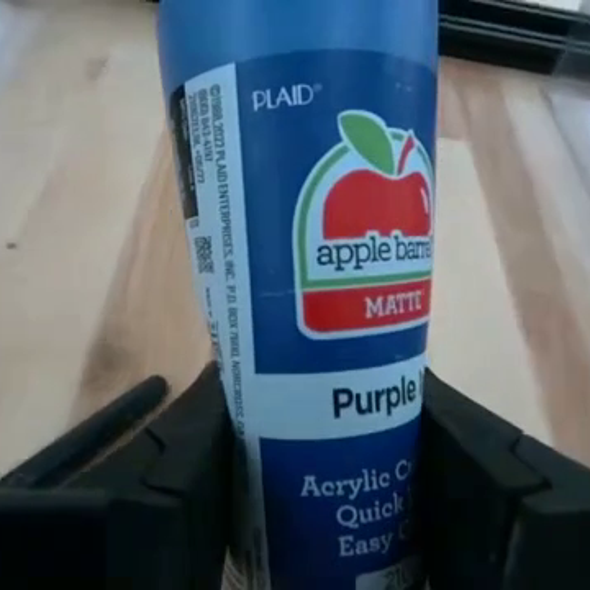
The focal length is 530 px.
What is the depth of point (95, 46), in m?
0.317
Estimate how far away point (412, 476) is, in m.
0.082
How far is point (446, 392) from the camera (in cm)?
9.0
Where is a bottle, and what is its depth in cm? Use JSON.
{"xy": [302, 79], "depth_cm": 6.8}
